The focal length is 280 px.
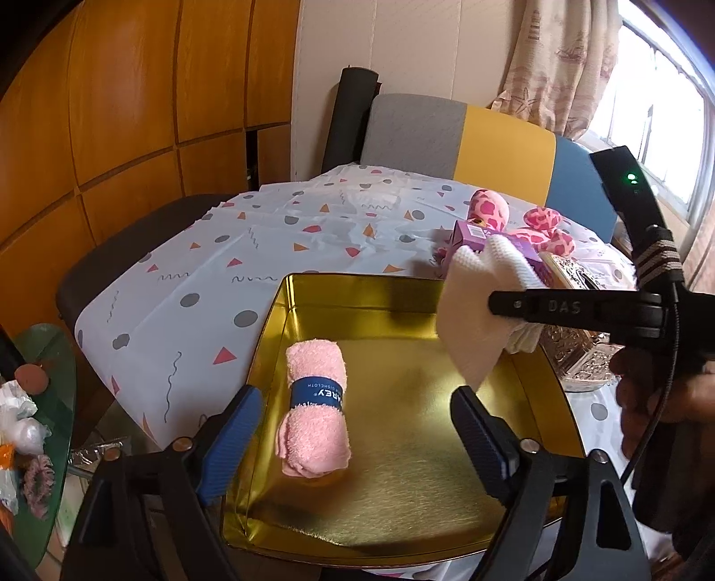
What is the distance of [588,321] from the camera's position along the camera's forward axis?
0.093 meters

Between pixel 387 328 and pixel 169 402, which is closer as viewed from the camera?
pixel 169 402

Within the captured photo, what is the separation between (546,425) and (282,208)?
601 millimetres

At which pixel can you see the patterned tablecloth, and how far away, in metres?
(188, 286), 0.357 metres

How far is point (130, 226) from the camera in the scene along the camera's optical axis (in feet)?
1.758

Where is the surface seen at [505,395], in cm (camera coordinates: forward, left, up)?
(25.3, -16.2, -8.9)

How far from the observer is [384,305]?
13.07 inches

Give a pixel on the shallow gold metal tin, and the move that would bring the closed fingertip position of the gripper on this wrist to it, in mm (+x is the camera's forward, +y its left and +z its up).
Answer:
[447,491], offset (50, -75, -111)

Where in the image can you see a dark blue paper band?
(315,398)

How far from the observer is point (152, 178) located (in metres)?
0.607

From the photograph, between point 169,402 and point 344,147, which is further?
point 344,147

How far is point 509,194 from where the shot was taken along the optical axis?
2.733 feet

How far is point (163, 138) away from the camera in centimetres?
57.5

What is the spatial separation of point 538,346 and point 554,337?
0.150 ft

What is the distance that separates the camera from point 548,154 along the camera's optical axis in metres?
0.713

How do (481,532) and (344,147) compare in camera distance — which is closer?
(481,532)

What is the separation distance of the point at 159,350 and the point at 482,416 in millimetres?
330

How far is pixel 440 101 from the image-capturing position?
0.792 meters

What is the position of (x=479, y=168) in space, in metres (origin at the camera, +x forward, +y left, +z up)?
(0.837, -0.458, 0.530)

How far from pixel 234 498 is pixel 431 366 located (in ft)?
0.736
